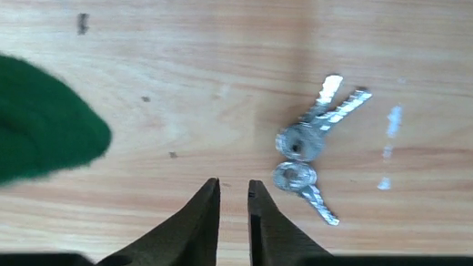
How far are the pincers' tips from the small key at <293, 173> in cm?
The distance from the fingertips to the small key at <293, 173> is 4.5 cm.
